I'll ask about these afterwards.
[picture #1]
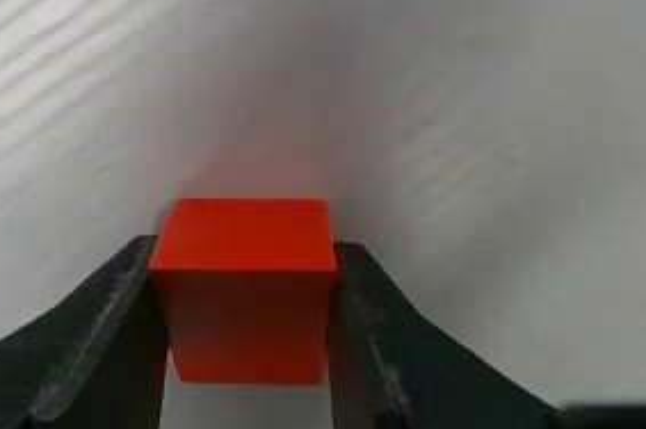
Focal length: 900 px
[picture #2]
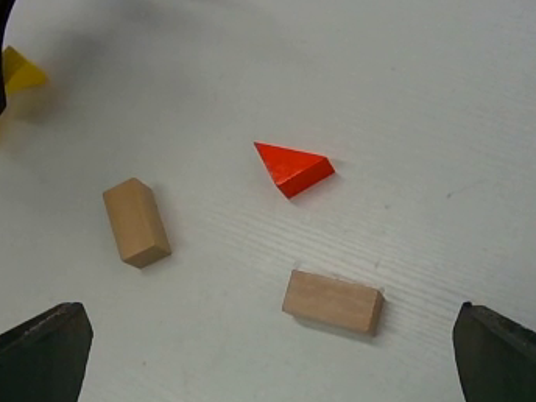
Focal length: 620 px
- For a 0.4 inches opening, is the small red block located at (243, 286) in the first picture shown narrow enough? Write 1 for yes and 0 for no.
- 0
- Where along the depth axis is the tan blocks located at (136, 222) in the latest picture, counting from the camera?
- Approx. 15.0 inches.
